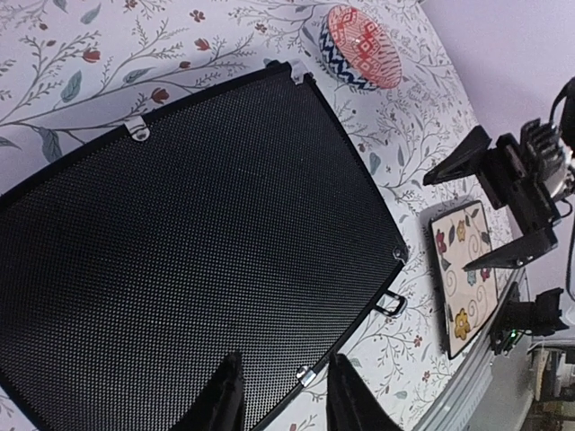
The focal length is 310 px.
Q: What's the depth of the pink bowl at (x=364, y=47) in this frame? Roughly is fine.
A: 35 cm.
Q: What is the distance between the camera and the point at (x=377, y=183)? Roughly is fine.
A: 35 cm.
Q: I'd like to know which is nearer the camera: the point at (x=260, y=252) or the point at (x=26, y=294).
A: The point at (x=26, y=294).
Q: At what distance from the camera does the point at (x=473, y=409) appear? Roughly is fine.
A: 42 cm.
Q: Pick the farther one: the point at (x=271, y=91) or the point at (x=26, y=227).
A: The point at (x=271, y=91).
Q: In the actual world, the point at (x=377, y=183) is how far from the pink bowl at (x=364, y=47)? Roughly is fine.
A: 18 cm.
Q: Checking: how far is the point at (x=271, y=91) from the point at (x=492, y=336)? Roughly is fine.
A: 59 cm.
